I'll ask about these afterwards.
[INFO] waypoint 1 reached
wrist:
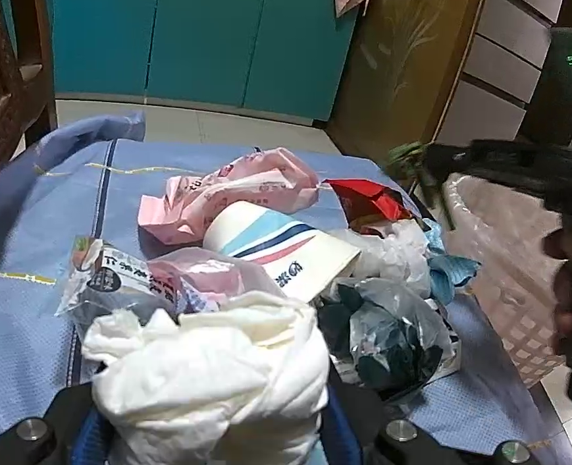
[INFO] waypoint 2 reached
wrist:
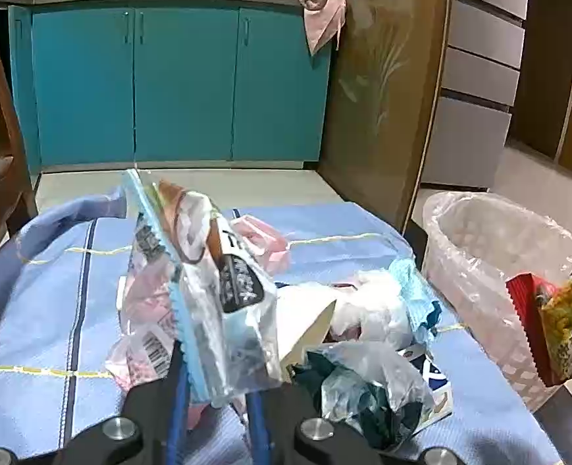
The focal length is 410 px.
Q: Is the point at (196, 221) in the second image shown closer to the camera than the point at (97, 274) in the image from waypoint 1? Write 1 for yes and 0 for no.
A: 1
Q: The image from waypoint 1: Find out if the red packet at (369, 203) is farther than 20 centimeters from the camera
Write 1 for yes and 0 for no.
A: 1
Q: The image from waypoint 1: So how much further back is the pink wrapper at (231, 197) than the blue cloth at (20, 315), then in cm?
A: 7.5 centimeters
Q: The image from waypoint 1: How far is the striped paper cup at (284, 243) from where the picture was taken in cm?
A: 26.4 centimeters
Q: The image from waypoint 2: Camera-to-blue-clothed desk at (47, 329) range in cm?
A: 27.0 centimeters
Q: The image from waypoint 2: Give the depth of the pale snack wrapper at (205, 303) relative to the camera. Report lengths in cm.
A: 10.5 centimeters
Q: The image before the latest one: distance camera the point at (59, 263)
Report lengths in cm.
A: 25.4 centimeters
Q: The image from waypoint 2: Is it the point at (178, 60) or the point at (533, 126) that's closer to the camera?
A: the point at (178, 60)
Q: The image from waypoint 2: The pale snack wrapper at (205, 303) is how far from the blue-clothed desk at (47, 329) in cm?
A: 23.9 centimeters
